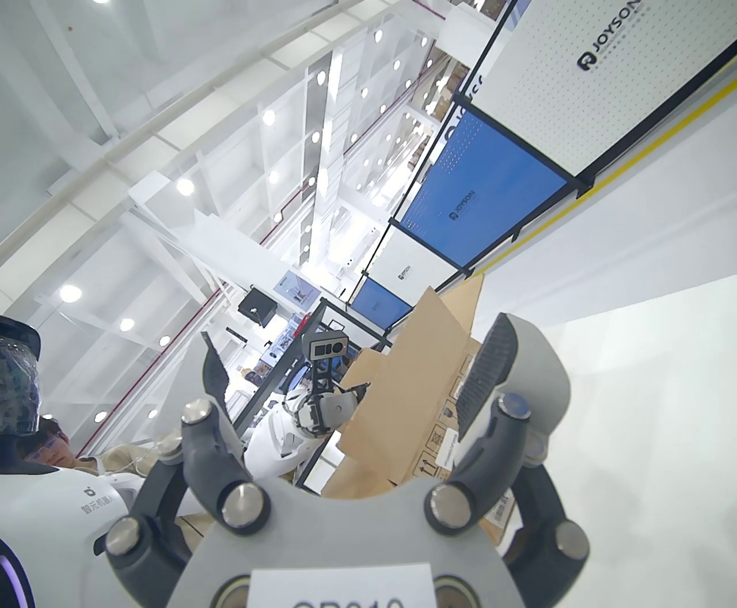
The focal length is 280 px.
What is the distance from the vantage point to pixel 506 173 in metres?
2.27

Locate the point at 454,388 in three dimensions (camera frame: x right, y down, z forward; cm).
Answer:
(12.2, 12.2, 38.6)

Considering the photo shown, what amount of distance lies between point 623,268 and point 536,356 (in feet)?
5.52

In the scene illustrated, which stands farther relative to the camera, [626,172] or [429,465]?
[626,172]

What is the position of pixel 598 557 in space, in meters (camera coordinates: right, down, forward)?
(0.222, 0.244, 0.243)

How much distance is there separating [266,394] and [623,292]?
161.9cm

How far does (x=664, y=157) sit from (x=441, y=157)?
4.969 ft

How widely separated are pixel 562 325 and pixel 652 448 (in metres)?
0.26

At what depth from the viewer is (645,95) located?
1443 millimetres

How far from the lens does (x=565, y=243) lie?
6.128 feet

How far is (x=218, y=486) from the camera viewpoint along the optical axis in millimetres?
61

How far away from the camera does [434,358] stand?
15.38 inches

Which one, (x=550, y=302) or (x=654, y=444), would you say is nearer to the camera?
(x=654, y=444)

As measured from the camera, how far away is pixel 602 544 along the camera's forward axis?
24.7cm

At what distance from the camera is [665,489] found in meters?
0.23

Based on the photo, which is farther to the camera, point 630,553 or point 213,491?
point 630,553

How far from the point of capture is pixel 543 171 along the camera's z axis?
2.11 m
